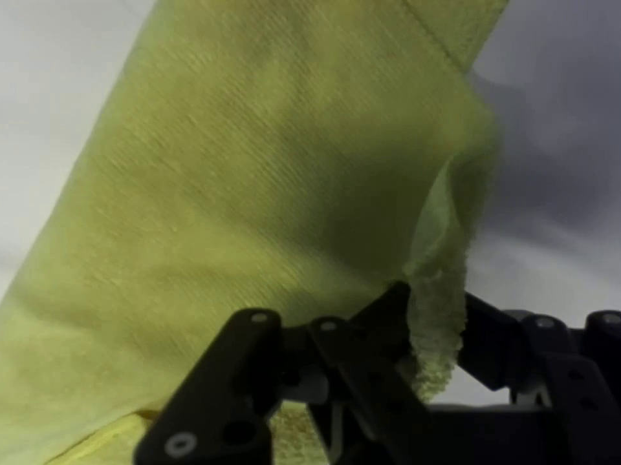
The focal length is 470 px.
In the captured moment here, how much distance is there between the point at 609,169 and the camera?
16.4 cm

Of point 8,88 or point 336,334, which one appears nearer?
point 336,334

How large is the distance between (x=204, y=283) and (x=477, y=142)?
0.346 ft

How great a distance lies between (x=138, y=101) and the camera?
15.1 centimetres

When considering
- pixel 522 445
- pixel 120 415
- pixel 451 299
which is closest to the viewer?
pixel 522 445

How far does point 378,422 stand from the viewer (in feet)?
0.268

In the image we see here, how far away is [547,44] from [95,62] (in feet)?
0.481

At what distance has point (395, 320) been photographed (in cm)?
14.1

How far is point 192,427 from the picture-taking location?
0.088m

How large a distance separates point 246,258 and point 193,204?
0.026m

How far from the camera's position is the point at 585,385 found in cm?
9.1

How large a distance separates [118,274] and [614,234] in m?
0.181

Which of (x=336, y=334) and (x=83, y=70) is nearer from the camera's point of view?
(x=336, y=334)

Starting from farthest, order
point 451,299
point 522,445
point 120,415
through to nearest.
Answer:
point 120,415
point 451,299
point 522,445

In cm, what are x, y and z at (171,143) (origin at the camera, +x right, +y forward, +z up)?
(-4.3, 15.1, 2.8)

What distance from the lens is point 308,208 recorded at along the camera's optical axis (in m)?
0.164

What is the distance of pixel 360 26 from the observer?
0.144 metres

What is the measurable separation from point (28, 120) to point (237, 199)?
77 millimetres

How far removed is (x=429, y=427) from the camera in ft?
0.261

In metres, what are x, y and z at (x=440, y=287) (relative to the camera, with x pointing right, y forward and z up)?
(0.039, 0.142, -0.017)

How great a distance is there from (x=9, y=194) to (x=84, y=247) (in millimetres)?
41

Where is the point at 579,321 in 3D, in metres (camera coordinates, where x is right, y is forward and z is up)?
(0.110, 0.189, -0.037)

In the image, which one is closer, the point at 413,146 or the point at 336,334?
the point at 336,334
